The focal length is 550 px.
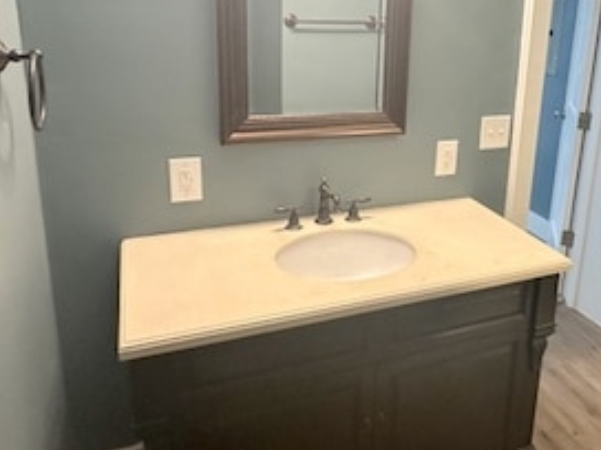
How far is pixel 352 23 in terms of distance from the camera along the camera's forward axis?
1531 millimetres

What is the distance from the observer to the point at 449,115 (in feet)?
5.66

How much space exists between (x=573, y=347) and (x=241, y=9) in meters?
2.08

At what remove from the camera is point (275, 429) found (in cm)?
142

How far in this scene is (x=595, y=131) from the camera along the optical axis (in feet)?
7.69

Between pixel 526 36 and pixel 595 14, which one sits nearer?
pixel 526 36

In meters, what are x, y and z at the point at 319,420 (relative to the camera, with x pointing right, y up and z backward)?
(0.07, -0.47, -1.45)

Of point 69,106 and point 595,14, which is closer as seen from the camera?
point 69,106

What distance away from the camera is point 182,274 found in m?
1.46

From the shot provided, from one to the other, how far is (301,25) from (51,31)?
0.61 meters

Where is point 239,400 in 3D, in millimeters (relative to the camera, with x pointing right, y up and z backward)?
(-118, -383, -1359)

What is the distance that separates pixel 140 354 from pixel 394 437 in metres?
0.74

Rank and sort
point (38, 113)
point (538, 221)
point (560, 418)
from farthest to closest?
point (538, 221) → point (560, 418) → point (38, 113)

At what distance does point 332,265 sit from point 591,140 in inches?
60.5

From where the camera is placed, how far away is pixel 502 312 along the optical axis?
58.5 inches

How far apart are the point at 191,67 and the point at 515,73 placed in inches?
41.1

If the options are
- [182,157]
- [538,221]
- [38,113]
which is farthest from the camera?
[538,221]

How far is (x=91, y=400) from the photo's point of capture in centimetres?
185

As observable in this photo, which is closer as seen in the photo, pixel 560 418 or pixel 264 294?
pixel 264 294

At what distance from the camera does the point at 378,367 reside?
4.71 ft

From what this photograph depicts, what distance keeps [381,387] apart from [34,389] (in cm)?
79

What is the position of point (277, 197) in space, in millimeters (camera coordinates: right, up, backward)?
(-52, 97, -1693)

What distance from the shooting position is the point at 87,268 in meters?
1.66
